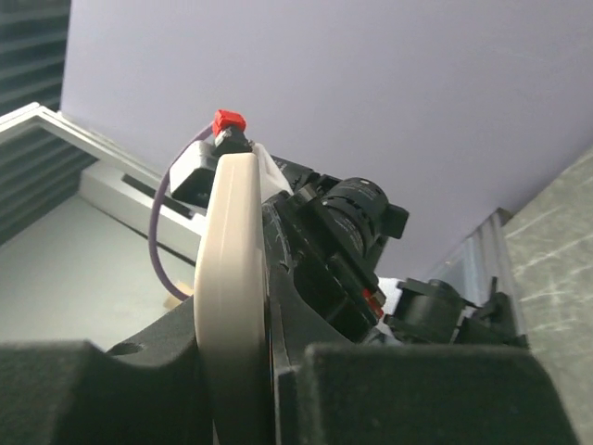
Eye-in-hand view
> I'd like the distance from the camera to the surface at (5, 82).
approximately 2.291 m
> Let me know the depth of the surface at (150, 49).
approximately 0.717 m
> Is distance camera to the surface at (518, 114) smaller than 0.3 m?
no
> How far does the camera sit from the surface at (25, 28)?
approximately 2.248 m
